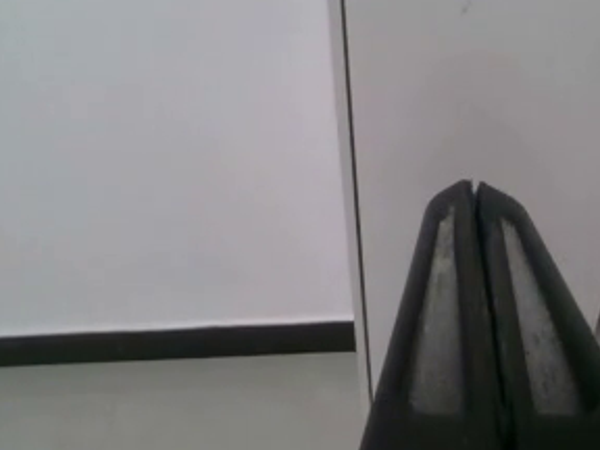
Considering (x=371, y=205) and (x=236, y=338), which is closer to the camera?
(x=371, y=205)

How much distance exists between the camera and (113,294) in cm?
102.7

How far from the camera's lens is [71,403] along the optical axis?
1.07 meters

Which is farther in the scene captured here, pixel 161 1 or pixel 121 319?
pixel 121 319

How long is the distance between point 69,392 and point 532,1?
0.91 m

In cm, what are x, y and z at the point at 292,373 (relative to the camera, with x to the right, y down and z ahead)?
(-0.8, 22.7, 105.4)

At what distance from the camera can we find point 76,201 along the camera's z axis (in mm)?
916

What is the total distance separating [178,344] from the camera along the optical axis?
1.08 meters

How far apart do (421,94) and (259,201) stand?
1.474 feet

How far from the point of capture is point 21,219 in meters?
0.94

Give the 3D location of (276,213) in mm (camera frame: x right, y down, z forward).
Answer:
(-28, -15, 909)

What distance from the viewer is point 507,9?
1.414ft

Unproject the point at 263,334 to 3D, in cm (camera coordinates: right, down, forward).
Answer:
(-5.1, 16.5, 105.6)

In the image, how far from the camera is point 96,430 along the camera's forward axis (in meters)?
1.04

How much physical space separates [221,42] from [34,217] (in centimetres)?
36.2

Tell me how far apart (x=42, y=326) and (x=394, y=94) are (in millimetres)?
783

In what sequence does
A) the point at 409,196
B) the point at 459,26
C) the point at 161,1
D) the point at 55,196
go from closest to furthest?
the point at 459,26 → the point at 409,196 → the point at 161,1 → the point at 55,196

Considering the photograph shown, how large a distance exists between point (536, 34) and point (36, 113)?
59.8 centimetres

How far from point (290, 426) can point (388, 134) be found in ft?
2.04

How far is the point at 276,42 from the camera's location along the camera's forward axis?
0.75 m

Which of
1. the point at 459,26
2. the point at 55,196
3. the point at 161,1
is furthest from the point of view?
the point at 55,196

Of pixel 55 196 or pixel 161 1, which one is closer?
pixel 161 1

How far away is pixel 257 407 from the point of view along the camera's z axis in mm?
1026
